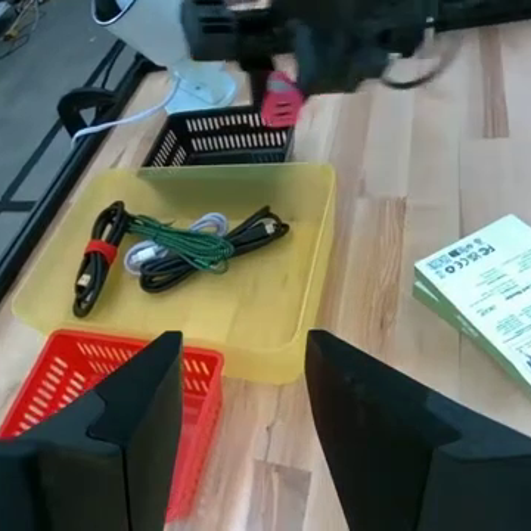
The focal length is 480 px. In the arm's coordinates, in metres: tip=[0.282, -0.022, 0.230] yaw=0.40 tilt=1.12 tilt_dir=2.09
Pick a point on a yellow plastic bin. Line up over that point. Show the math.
Yellow plastic bin: at (242, 311)
Going straight down, the gripper lands: below the picture
Gap right in the picture ~ -0.038 m
Gap up in the picture ~ 0.196 m
Picture right, in the arm's axes = (cos(yaw), sin(yaw)) = (cos(0.40), sin(0.40)) = (0.921, 0.389)
Picture up, in the arm's axes = (-sin(yaw), cos(yaw)) = (-0.389, 0.921)
Move = gap right * picture right + gap up * picture up = -0.038 * (0.921, 0.389) + 0.196 * (-0.389, 0.921) = (-0.111, 0.166) m
Goal = tip + move = (0.282, -0.022) + (-0.111, 0.166) = (0.171, 0.144) m
Length of the move = sqrt((-0.111)**2 + 0.166**2) = 0.200 m
Lined up already (within 0.02 m)? 0.200 >= 0.02, so no
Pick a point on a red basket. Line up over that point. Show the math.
Red basket: at (81, 356)
Going straight down, the gripper lands: below the picture
Gap right in the picture ~ -0.170 m
Gap up in the picture ~ 0.158 m
Picture right, in the arm's axes = (cos(yaw), sin(yaw)) = (cos(0.40), sin(0.40)) = (0.921, 0.389)
Picture up, in the arm's axes = (-sin(yaw), cos(yaw)) = (-0.389, 0.921)
Move = gap right * picture right + gap up * picture up = -0.170 * (0.921, 0.389) + 0.158 * (-0.389, 0.921) = (-0.218, 0.079) m
Goal = tip + move = (0.282, -0.022) + (-0.218, 0.079) = (0.064, 0.057) m
Length of the move = sqrt((-0.218)**2 + 0.079**2) = 0.232 m
Lined up already (within 0.02 m)? 0.232 >= 0.02, so no
